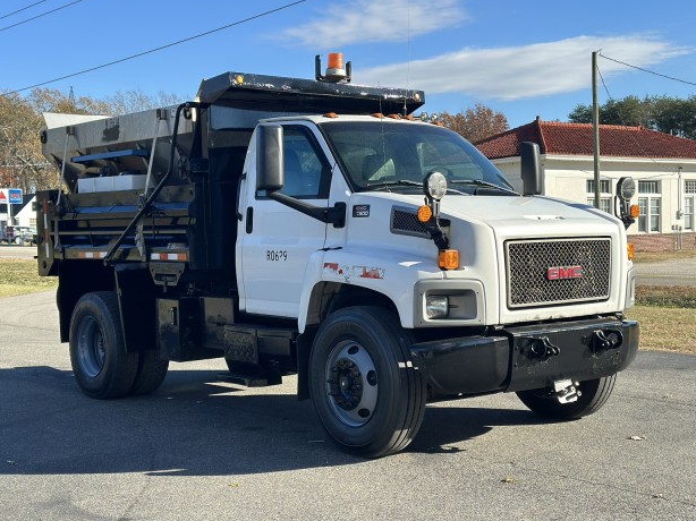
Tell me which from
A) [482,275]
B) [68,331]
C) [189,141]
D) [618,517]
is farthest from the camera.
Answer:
[68,331]

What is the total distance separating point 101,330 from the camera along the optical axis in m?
8.86

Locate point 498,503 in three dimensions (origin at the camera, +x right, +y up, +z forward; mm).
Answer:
(879, -1423, 5160)

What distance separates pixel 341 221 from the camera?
6.53m

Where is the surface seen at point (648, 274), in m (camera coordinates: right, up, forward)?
(8.35, -0.39, 24.46)

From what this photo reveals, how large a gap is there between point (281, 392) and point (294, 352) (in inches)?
82.0

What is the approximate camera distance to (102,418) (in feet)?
26.0

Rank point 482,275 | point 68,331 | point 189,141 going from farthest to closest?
point 68,331 > point 189,141 > point 482,275

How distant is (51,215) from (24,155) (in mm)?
70674

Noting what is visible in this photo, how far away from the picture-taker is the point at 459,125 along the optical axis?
74794 mm

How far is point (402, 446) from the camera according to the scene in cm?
611

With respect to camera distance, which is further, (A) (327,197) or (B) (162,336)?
(B) (162,336)

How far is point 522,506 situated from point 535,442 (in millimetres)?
1634

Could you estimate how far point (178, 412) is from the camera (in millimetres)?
8114

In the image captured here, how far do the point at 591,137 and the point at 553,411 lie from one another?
33.9 meters

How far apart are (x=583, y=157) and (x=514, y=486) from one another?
32362 mm

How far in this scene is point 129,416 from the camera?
8022mm

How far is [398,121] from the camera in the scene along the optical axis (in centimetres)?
750

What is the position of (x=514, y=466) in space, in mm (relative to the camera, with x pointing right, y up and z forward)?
(1128, -1398, 5991)

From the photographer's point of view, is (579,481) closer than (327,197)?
Yes

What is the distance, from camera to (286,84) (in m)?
7.97

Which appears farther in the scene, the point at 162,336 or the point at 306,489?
the point at 162,336

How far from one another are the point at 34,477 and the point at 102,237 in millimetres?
3513
